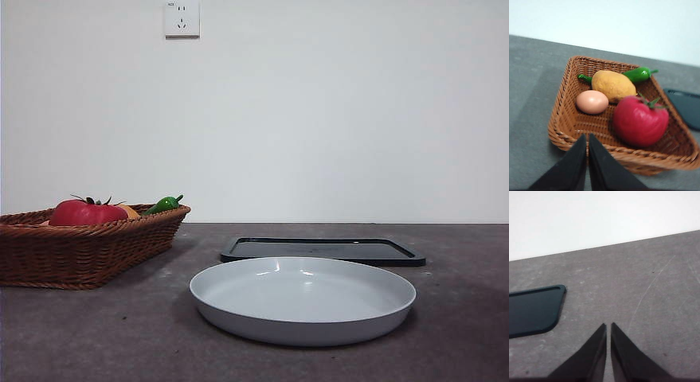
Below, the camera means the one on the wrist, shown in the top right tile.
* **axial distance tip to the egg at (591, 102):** 18 centimeters.
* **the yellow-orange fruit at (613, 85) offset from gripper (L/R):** Right: 5 centimeters.
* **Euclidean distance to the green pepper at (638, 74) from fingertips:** 31 centimeters.
